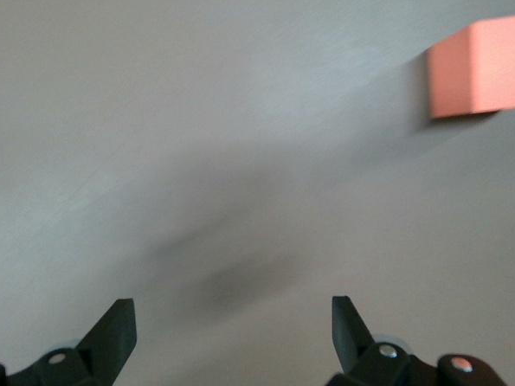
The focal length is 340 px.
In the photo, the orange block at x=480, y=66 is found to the right of the gripper.
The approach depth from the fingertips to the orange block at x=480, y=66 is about 7.6 centimetres.
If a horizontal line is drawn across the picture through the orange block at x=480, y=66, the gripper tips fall below it.
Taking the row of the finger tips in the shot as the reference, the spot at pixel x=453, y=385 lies below it.
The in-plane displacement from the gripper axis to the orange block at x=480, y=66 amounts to 16.4 centimetres right and 12.9 centimetres up.
